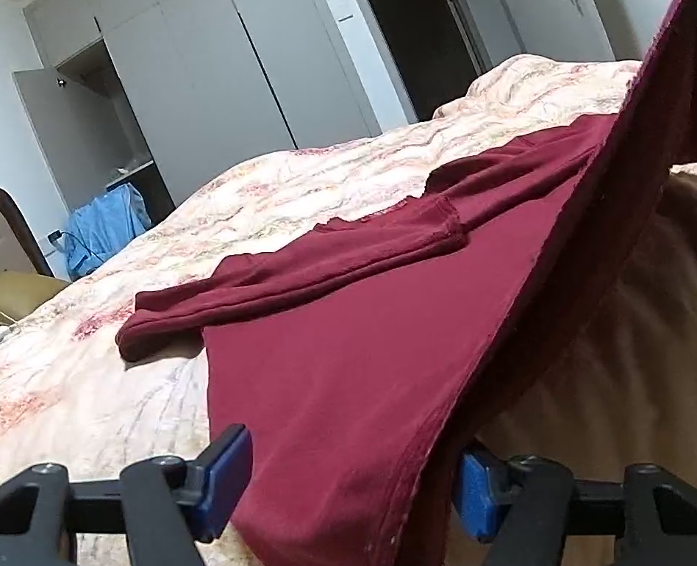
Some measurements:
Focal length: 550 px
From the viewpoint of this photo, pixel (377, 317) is 0.34m away.
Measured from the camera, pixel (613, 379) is 0.22m away.
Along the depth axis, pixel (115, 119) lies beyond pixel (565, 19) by 1.28m.
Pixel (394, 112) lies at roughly 3.04m from the camera.
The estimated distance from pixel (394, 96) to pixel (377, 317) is 2.90m.
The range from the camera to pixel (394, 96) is 3.01m.
